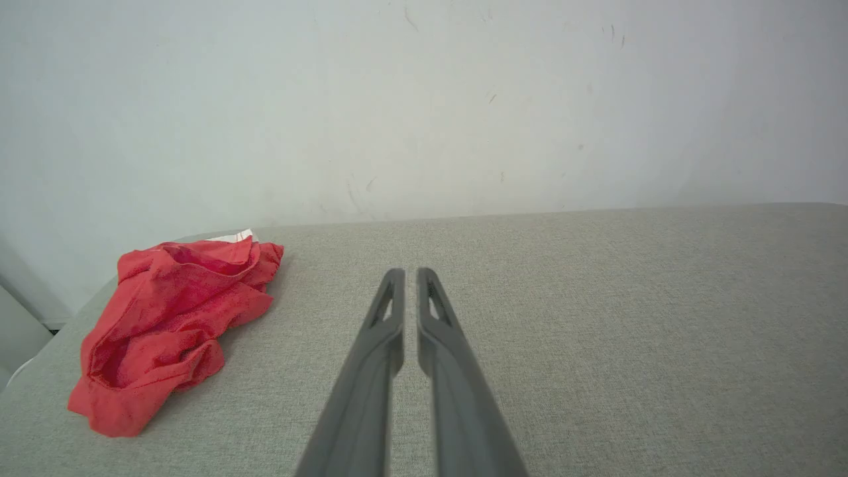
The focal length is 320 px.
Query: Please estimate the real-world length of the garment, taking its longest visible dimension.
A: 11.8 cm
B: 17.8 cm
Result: B: 17.8 cm
